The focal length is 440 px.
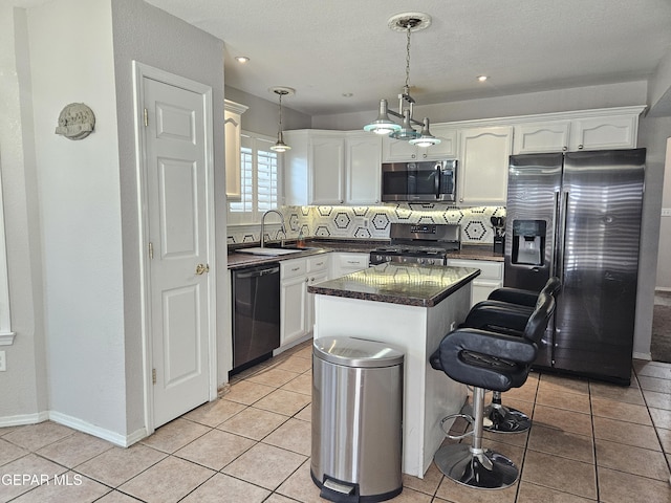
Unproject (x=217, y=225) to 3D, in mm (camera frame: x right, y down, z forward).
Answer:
(-827, -180, 3051)

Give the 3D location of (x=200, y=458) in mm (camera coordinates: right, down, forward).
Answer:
(-733, 1127, 2369)

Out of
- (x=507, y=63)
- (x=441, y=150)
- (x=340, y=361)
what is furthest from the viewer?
(x=441, y=150)

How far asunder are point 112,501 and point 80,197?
1605 mm

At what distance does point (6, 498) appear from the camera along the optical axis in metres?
2.03

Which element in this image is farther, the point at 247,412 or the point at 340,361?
the point at 247,412

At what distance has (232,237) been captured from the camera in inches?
166

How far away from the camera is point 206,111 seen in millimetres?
2869

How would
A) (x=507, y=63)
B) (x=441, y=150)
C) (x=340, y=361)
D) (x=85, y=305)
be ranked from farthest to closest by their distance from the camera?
(x=441, y=150) > (x=507, y=63) > (x=85, y=305) > (x=340, y=361)

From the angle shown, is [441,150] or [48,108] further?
[441,150]

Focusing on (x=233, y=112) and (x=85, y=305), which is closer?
(x=85, y=305)

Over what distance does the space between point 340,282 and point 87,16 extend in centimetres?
200

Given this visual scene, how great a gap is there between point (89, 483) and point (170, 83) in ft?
7.26

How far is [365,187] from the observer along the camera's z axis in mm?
4875

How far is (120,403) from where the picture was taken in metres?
2.47

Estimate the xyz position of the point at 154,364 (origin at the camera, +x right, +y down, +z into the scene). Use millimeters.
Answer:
(-1090, 679, 2623)

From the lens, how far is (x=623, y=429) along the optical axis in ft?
9.05

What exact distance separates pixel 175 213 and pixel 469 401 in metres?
2.39

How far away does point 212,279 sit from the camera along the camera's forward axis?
2.99 m

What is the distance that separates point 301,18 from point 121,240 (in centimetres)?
168

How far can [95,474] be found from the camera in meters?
2.21

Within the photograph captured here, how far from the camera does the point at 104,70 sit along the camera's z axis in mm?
2316

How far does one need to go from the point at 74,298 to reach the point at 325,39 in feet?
7.55
